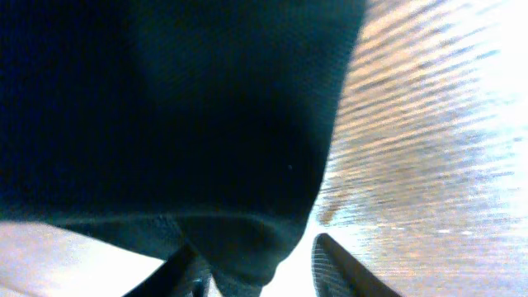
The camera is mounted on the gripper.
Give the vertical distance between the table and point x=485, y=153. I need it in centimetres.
0.0
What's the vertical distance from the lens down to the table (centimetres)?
4.9
